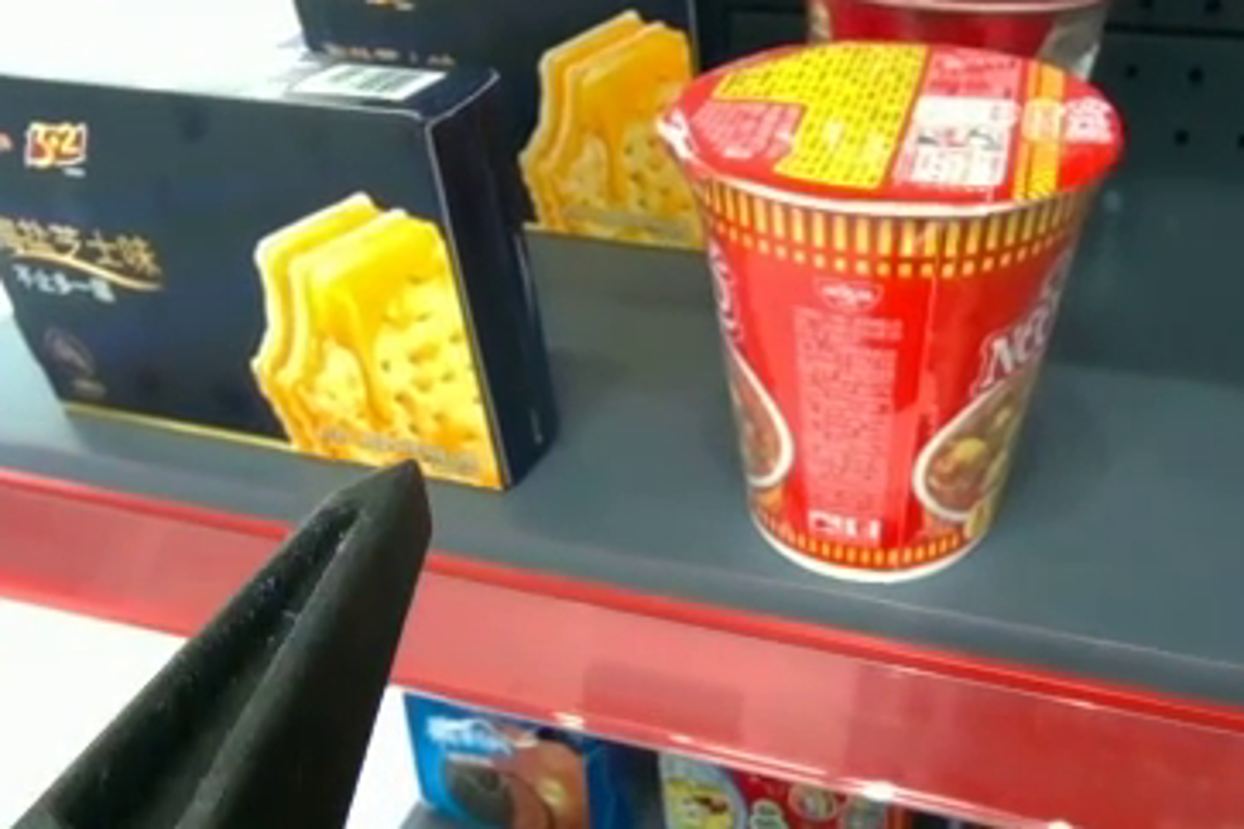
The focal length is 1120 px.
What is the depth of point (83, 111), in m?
0.258
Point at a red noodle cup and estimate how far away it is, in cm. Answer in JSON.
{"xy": [885, 299], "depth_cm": 20.9}
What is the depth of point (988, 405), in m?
0.236
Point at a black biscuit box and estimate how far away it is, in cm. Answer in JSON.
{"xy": [241, 265], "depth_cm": 27.2}
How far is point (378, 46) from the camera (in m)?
0.382
